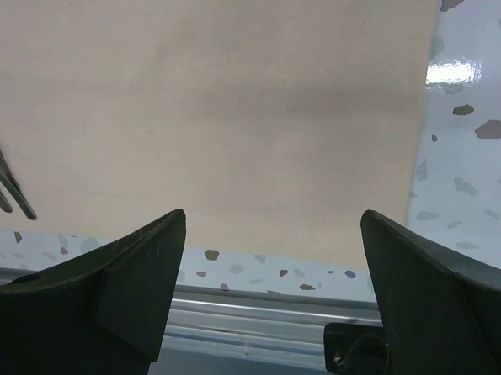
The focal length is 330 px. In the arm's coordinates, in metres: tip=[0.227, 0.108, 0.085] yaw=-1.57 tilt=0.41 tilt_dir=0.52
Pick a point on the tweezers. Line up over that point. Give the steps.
Tweezers: at (8, 181)
Spot straight below the gripper: (299, 149)
Error right in the image: about -0.251 m
Error up in the image: about -0.053 m
Image right, in the arm's axes = (cos(yaw), sin(yaw)) = (cos(-1.57), sin(-1.57)) = (0.001, -1.000)
Image up, in the arm's axes = (-sin(yaw), cos(yaw)) = (1.000, 0.001)
Move = error right * image right + error up * image up = -0.251 * (0.001, -1.000) + (-0.053) * (1.000, 0.001) = (-0.053, 0.251) m
New position = tip + move = (0.227, 0.108) + (-0.053, 0.251) = (0.174, 0.359) m
Distance to move = sqrt((-0.053)^2 + 0.251^2) = 0.257 m
Lined up already (within 0.02 m)? 0.257 >= 0.02, so no
